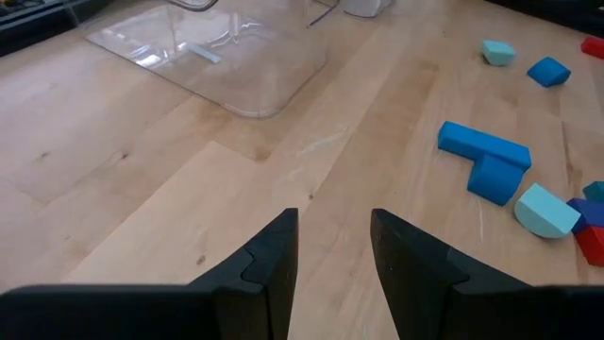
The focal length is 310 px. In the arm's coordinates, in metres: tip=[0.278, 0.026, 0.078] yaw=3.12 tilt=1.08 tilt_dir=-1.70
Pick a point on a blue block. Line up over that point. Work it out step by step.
Blue block: at (548, 72)
Where the gripper would land: (294, 304)
Gap right in the picture ~ 0.296 m
Gap up in the picture ~ 0.273 m
Picture right, in the arm's axes = (cos(yaw), sin(yaw)) = (cos(3.12), sin(3.12)) = (-1.000, 0.022)
Picture up, in the arm's axes = (-sin(yaw), cos(yaw)) = (-0.022, -1.000)
Move = gap right * picture right + gap up * picture up = 0.296 * (-1.000, 0.022) + 0.273 * (-0.022, -1.000) = (-0.302, -0.266) m
New position = tip + move = (0.278, 0.026) + (-0.302, -0.266) = (-0.024, -0.240) m
Length of the move = sqrt((-0.302)**2 + (-0.266)**2) = 0.402 m
Already lined up (within 0.02 m)? 0.402 >= 0.02, so no
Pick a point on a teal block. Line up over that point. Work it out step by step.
Teal block: at (544, 213)
Where the gripper would land: (294, 304)
Gap right in the picture ~ 0.175 m
Gap up in the picture ~ 0.064 m
Picture right, in the arm's axes = (cos(yaw), sin(yaw)) = (cos(3.12), sin(3.12)) = (-1.000, 0.022)
Picture up, in the arm's axes = (-sin(yaw), cos(yaw)) = (-0.022, -1.000)
Move = gap right * picture right + gap up * picture up = 0.175 * (-1.000, 0.022) + 0.064 * (-0.022, -1.000) = (-0.176, -0.060) m
New position = tip + move = (0.278, 0.026) + (-0.176, -0.060) = (0.102, -0.034) m
Length of the move = sqrt((-0.176)**2 + (-0.060)**2) = 0.186 m
Already lined up (within 0.02 m)? 0.186 >= 0.02, so no
